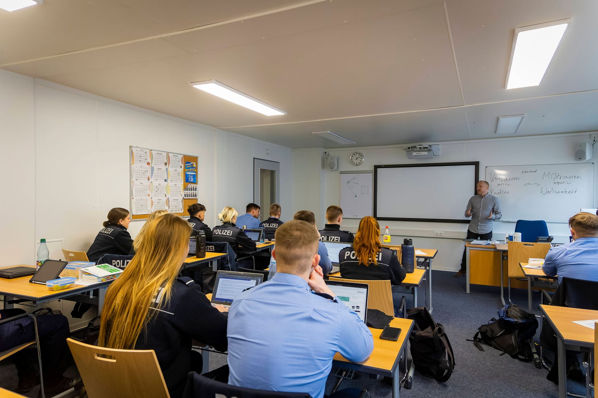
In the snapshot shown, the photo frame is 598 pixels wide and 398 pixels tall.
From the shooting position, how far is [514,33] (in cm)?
242

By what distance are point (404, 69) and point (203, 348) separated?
279 cm

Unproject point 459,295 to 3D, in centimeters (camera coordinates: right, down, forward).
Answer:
(240, 145, 521)

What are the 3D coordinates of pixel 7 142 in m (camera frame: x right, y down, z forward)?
(-2.65, -0.51, 3.17)

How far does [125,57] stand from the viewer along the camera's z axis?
9.37ft

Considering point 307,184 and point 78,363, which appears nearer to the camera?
point 78,363

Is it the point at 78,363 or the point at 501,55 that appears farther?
the point at 501,55

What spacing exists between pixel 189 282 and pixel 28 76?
3.15 metres

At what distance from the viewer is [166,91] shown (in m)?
3.82

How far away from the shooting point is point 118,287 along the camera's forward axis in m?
1.48

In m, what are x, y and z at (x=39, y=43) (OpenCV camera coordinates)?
(-1.95, -1.17, 2.62)

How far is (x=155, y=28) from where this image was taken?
93.1 inches

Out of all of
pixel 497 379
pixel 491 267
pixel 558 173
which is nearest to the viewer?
pixel 497 379

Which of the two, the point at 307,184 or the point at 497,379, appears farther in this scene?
the point at 307,184

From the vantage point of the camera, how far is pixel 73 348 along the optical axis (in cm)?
137

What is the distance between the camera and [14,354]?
2.70m

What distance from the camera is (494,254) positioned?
5.15 meters

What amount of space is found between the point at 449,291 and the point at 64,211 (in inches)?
209

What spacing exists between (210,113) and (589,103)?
4.77 metres

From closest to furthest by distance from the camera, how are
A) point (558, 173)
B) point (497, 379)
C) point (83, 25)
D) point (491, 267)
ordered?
point (83, 25) < point (497, 379) < point (491, 267) < point (558, 173)

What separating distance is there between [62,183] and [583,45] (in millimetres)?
4838

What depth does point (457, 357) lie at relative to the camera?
3168mm

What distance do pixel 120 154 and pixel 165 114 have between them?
0.96 metres
